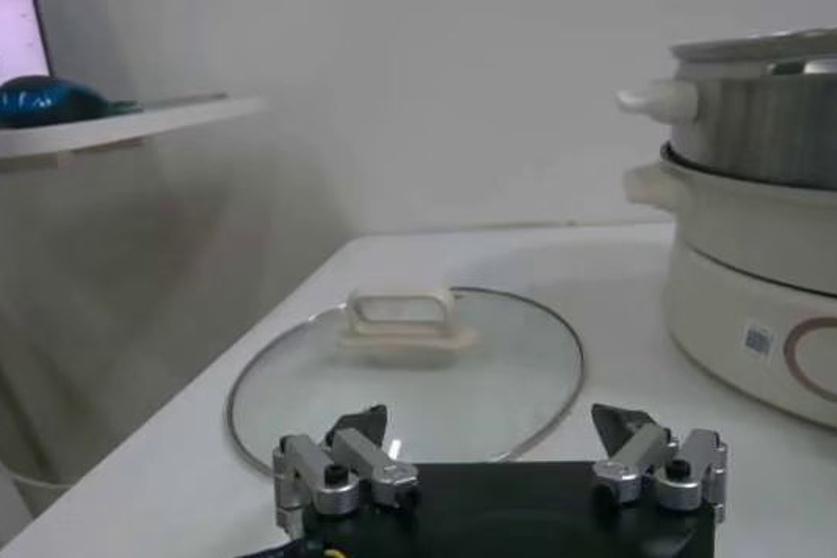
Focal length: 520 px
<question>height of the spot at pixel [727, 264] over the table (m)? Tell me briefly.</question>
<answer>It's 0.093 m up.</answer>
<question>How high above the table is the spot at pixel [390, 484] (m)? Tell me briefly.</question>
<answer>It's 0.134 m up.</answer>
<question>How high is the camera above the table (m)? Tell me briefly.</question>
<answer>The camera is at 0.230 m.</answer>
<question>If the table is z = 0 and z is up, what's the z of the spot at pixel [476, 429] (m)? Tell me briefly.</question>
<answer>It's 0.000 m up.</answer>
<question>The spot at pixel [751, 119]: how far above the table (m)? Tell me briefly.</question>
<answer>Its height is 0.183 m.</answer>
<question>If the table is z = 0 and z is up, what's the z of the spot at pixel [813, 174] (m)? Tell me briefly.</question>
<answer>It's 0.158 m up.</answer>
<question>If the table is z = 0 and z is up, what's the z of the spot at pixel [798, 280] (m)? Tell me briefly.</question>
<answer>It's 0.098 m up.</answer>
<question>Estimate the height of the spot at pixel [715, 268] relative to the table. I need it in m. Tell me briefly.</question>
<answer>Its height is 0.088 m.</answer>
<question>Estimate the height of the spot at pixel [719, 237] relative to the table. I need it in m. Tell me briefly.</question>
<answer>It's 0.109 m up.</answer>
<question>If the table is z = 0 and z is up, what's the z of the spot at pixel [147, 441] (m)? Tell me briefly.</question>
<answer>It's 0.000 m up.</answer>
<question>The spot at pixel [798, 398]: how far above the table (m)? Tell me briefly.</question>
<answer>Its height is 0.026 m.</answer>
